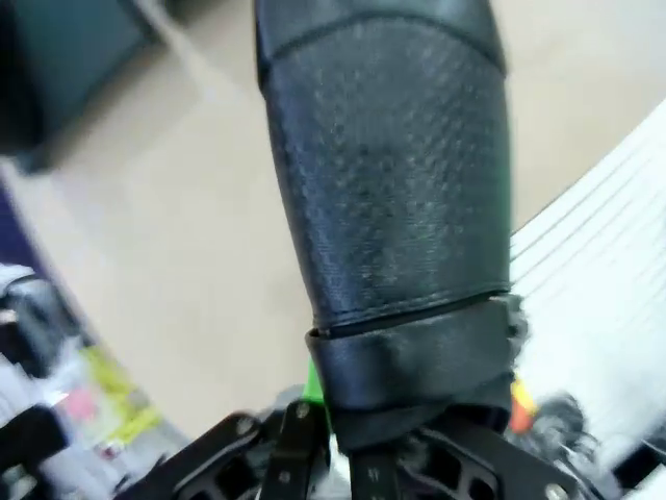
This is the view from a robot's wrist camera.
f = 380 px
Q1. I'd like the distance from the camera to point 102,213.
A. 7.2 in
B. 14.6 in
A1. B

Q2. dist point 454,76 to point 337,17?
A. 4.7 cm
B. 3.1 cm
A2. B

